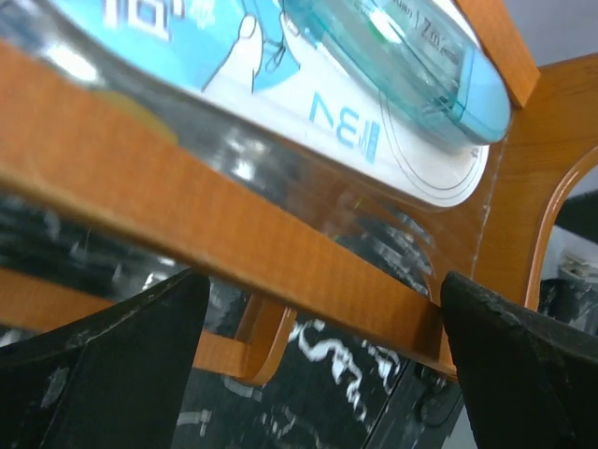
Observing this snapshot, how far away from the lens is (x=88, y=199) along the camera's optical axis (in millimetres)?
78

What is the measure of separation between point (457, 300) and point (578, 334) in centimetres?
4.4

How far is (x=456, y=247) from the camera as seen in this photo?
16.3cm

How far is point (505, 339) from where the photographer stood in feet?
0.298

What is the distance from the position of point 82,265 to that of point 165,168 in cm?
15.5

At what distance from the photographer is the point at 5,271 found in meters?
0.185

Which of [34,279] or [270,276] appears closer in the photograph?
[270,276]

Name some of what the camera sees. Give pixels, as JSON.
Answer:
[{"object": "blue-and-white blister pack", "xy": [350, 131]}]

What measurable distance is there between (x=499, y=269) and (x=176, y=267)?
0.175m

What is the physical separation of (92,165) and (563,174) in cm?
16.4

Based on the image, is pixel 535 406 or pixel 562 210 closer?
pixel 535 406

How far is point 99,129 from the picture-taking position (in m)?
0.079

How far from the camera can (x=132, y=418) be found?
96mm

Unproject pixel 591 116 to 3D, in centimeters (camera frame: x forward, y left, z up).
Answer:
(15.2, -11.7, 4.3)

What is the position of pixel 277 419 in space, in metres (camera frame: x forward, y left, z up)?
(0.293, 0.015, -0.142)

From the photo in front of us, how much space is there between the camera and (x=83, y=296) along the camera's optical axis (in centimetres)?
20.3

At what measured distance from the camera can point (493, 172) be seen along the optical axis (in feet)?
0.568

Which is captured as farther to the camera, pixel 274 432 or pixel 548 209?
pixel 274 432
